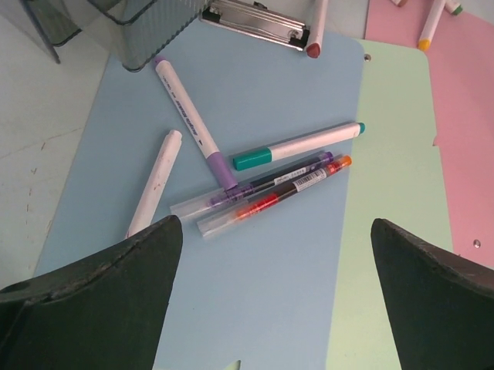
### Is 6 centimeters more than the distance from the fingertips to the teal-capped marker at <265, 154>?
no

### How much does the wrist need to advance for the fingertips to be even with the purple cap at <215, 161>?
Roughly 10.0 centimeters.

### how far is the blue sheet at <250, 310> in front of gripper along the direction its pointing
0.6 centimeters more.

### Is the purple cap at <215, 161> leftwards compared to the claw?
yes

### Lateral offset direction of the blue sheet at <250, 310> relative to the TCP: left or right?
Left.

